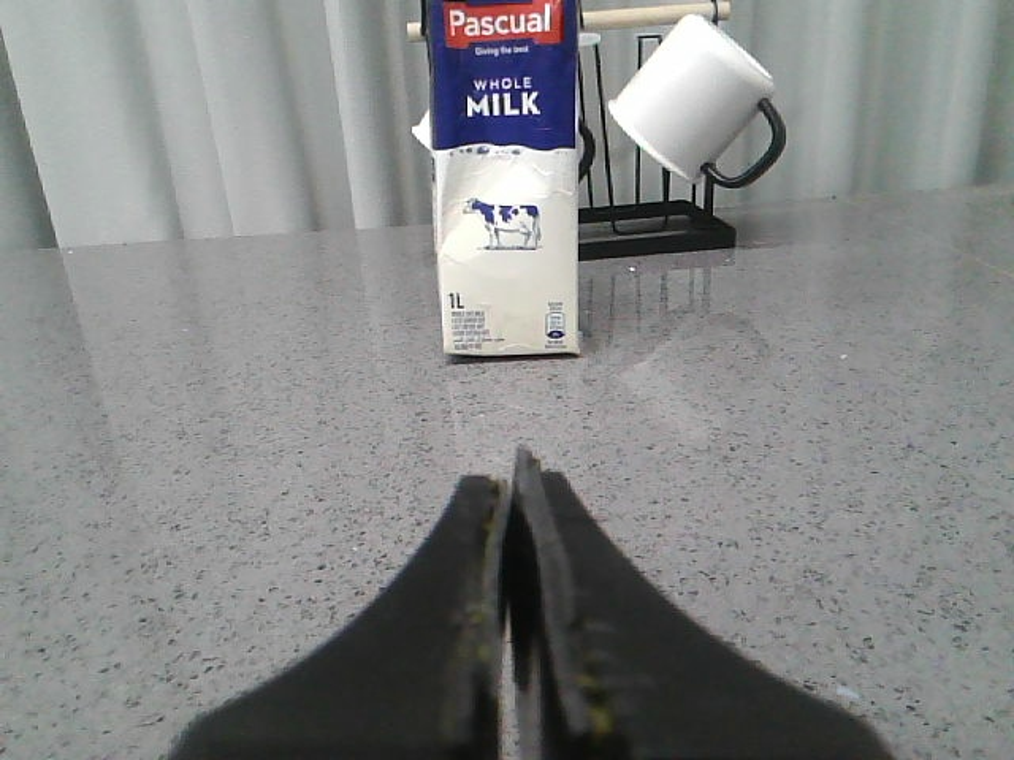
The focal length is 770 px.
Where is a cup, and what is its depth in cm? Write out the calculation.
Location: (699, 91)
Edges: (647, 60), (771, 164)
Size in pixels = sqrt((771 - 647)^2 + (164 - 60)^2) = 162 px
Physical size: about 11.5 cm
Depth = focal length * physical size / size in pixels = 770 * 11.5 / 162 = 54.7 cm
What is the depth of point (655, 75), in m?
0.549
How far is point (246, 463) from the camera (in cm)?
33.6
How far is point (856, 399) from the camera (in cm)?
35.3
